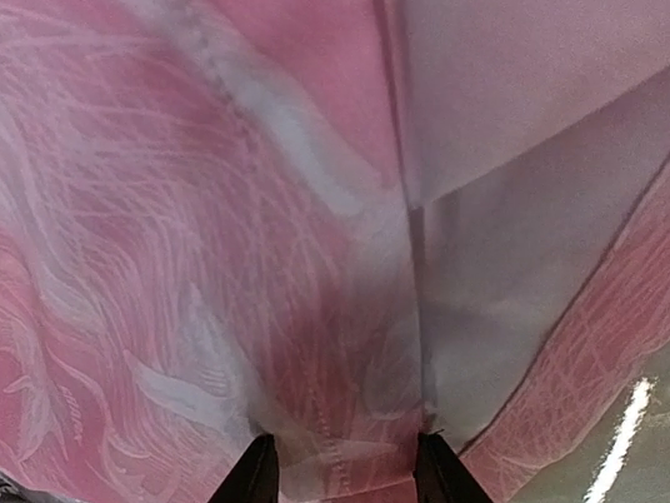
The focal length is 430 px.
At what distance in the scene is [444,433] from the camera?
94mm

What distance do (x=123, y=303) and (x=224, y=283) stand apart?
0.027 meters

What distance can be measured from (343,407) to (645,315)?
65 mm

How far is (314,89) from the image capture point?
0.195 ft

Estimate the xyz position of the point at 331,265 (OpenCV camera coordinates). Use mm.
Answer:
(-1, 2, 74)

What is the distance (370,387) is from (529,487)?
0.203 feet

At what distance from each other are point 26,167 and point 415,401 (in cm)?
9.9

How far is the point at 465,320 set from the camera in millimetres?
75

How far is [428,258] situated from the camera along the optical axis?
70 millimetres

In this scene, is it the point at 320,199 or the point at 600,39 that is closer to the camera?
the point at 600,39

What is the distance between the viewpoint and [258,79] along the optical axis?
0.060 metres

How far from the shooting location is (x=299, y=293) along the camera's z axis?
78mm

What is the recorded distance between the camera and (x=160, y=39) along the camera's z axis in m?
0.059

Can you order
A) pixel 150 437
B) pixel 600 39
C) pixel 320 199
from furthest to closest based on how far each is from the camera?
pixel 150 437 > pixel 320 199 > pixel 600 39

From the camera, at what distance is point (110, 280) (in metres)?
0.083

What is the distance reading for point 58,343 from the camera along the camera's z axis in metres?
0.099

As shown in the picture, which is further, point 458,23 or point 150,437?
point 150,437

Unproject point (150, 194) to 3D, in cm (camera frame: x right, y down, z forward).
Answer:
(-3.4, -1.0, 7.3)

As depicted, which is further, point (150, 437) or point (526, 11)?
point (150, 437)

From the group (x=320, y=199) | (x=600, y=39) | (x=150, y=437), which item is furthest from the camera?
(x=150, y=437)

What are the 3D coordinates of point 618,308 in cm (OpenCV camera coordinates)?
(5.0, 1.1, 6.4)

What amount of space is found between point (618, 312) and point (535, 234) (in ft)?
0.078
